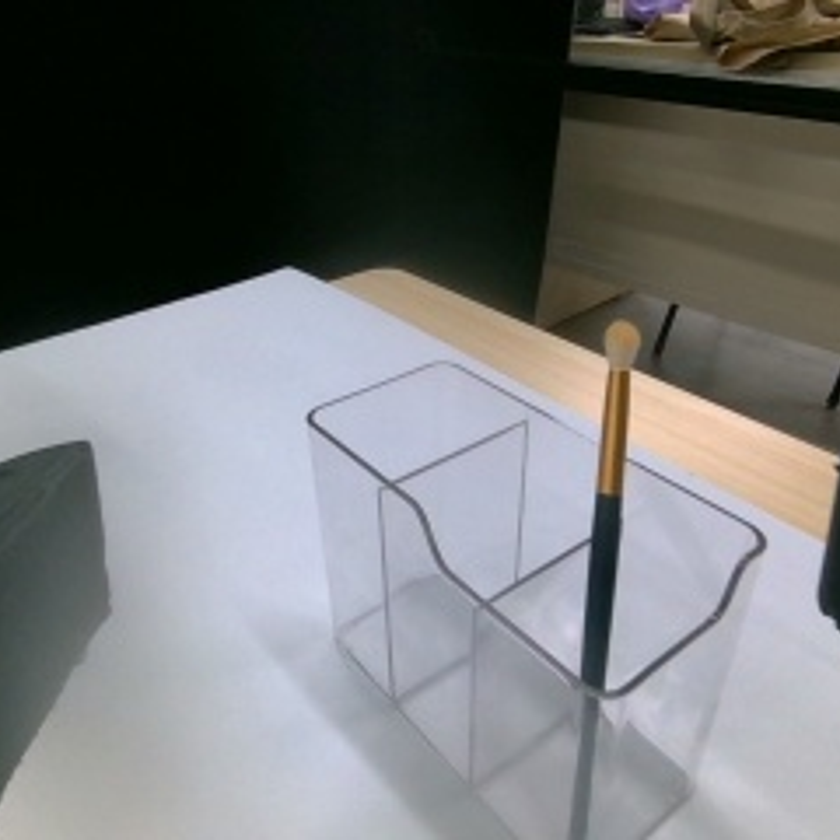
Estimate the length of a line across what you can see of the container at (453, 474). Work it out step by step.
True size ≈ 13.2 cm
Edges: (319, 506), (708, 720)
Apparent size = sqrt((708 - 319)^2 + (720 - 506)^2) = 444 px
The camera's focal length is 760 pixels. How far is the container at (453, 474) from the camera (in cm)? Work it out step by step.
Depth = focal length * true size / apparent size = 760 * 13.2 / 444 = 22.6 cm
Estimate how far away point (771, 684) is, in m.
0.266
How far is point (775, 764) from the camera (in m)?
0.240
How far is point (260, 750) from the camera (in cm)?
25.3
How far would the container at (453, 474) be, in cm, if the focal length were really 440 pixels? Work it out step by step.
Depth = focal length * true size / apparent size = 440 * 13.2 / 444 = 13.1 cm
